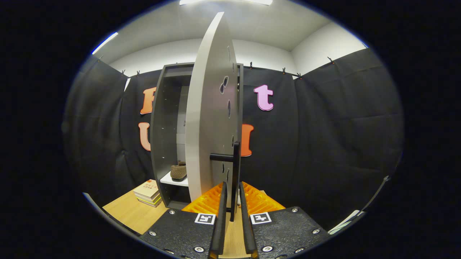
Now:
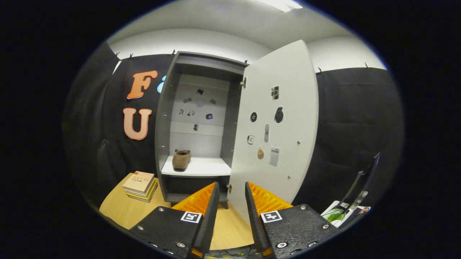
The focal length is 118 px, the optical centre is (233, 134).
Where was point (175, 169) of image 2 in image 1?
[172, 179]
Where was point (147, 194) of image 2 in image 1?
[154, 199]
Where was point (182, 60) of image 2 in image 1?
[172, 73]
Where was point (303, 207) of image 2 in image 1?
on the gripper
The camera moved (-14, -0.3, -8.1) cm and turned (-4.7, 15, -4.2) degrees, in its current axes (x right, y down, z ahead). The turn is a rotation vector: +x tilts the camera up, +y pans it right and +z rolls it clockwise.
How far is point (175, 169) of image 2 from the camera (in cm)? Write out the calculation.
Same point in image 1: (172, 179)
Lens distortion: too large to triangulate
Depth by eye ≈ 47.5 cm
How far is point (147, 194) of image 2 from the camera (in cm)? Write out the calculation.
Same point in image 1: (154, 199)
Lens distortion: too large to triangulate
Depth by eye ≈ 46.5 cm
